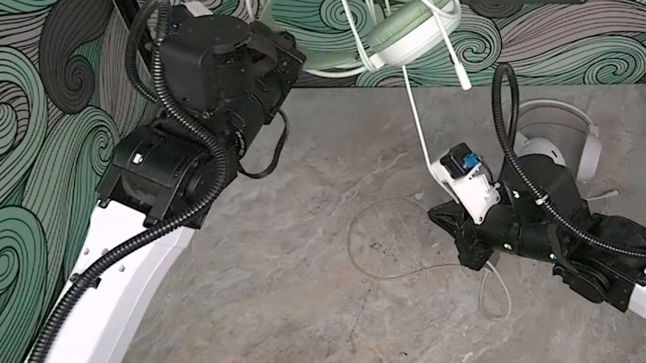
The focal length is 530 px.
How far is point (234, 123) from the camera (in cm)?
46.3
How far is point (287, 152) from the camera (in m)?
1.133
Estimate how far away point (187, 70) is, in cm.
41.0
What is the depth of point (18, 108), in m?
0.794
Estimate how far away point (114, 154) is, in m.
0.419
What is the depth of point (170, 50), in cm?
40.9
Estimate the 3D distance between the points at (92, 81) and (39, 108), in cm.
15.6
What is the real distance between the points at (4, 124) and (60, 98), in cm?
14.1
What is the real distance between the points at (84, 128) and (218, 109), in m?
0.662
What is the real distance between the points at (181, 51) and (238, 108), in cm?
8.3
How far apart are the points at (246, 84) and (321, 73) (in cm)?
16.6
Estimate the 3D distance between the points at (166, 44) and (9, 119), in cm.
53.9
